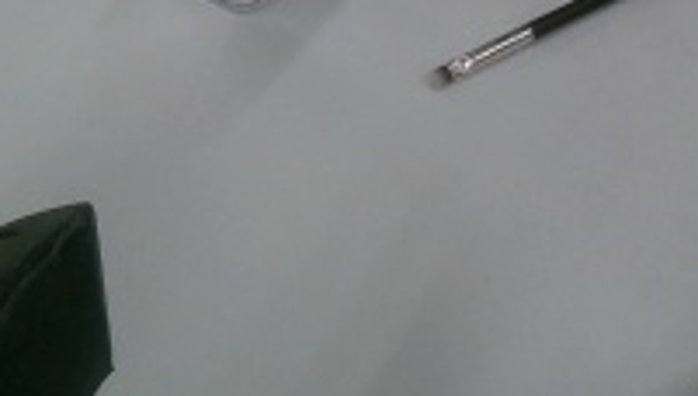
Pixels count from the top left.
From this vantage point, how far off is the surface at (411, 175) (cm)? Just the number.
21
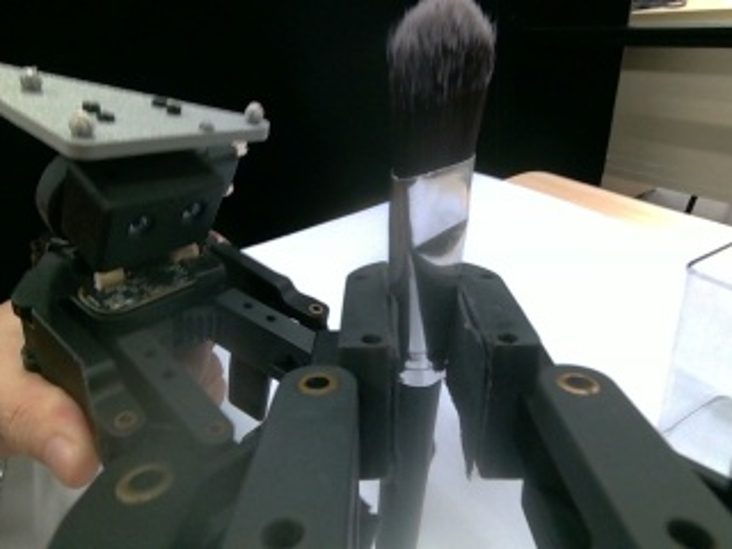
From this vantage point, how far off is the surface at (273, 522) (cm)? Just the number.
4
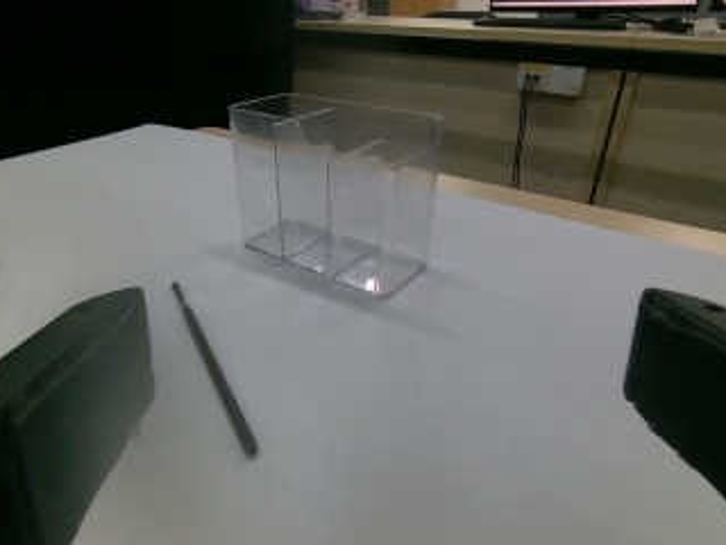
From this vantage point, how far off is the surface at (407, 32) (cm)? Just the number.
116
